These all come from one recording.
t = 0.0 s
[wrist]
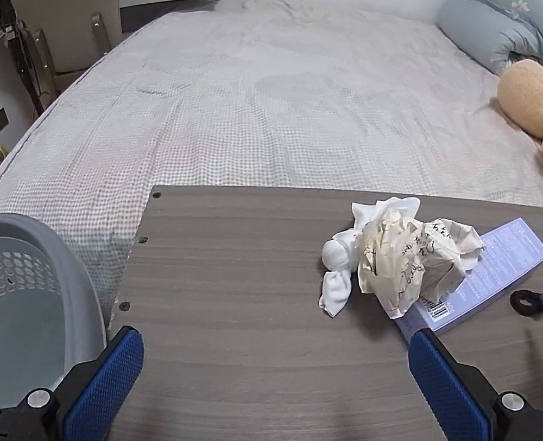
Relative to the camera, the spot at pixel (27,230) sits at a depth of 0.196 m.
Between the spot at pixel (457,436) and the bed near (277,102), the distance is 0.584 m.
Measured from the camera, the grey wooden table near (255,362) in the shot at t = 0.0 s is 0.181 m away.
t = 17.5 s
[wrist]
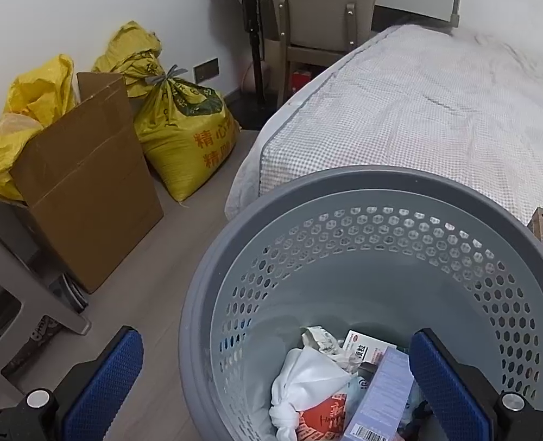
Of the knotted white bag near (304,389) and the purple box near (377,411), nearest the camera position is the purple box.
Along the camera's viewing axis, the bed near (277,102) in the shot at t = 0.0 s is 0.580 m out.
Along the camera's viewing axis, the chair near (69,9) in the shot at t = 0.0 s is 0.819 m out.
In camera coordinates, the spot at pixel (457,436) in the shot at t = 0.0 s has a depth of 0.064 m.
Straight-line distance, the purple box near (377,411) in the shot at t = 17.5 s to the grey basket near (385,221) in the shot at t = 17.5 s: 0.177 m.
